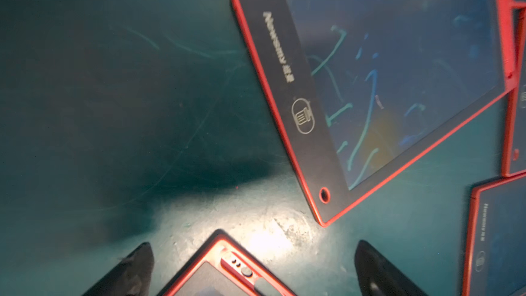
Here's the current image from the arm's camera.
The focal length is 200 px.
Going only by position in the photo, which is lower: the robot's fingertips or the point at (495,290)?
the point at (495,290)
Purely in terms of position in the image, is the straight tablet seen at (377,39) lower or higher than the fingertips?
higher
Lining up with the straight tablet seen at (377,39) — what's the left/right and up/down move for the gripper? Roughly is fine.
right 0.08m, then up 0.08m
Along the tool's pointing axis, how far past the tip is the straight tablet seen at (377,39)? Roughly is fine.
about 0.08m
